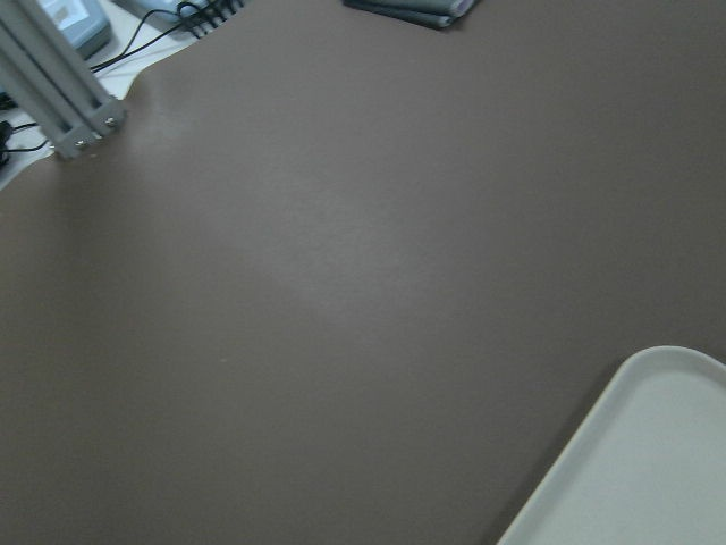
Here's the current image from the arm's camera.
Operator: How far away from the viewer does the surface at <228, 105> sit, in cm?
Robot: Maybe 46.8 centimeters.
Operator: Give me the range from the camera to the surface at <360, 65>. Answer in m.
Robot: That's 0.464 meters.
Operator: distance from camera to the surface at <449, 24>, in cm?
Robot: The depth is 46.8 centimeters.
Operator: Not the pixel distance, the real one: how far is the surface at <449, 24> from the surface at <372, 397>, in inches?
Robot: Roughly 13.4 inches in a straight line.
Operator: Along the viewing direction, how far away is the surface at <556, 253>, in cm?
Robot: Somewhere near 34.5 centimeters.
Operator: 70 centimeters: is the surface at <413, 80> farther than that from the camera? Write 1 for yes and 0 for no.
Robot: 0
